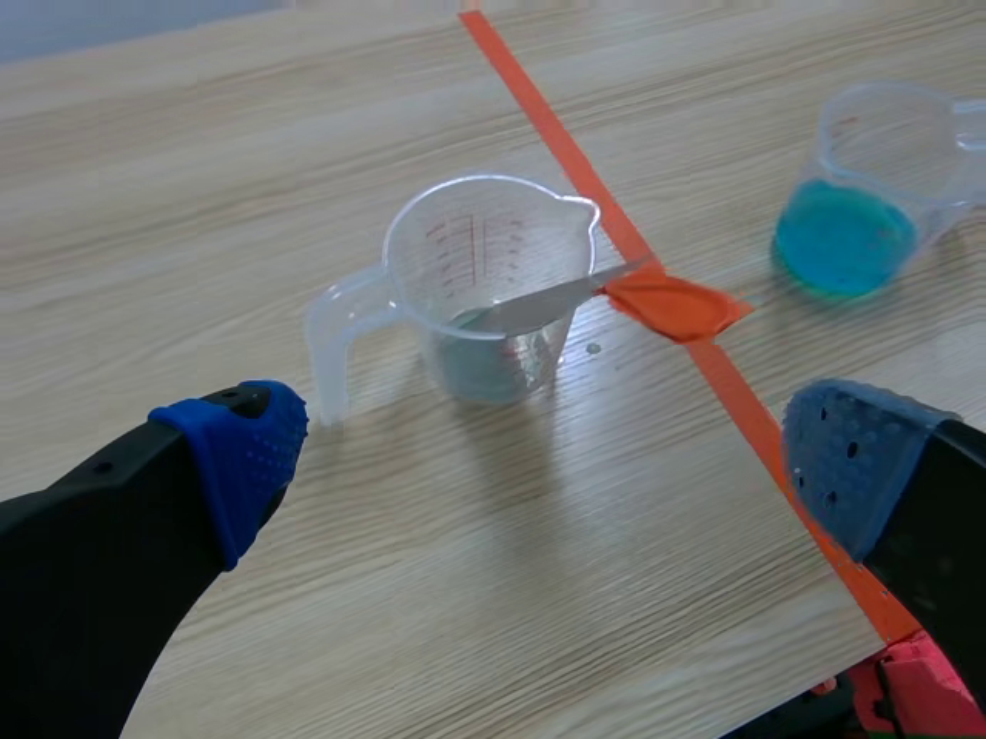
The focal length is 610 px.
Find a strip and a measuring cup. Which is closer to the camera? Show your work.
Strip: pixel (895, 624), depth: about 27.2 cm
Measuring cup: pixel (484, 239), depth: about 31.1 cm
Comparison: 27.2 < 31.1
Closer to the camera: strip
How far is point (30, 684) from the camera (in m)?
0.062
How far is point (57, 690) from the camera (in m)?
0.065
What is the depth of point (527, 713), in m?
0.257
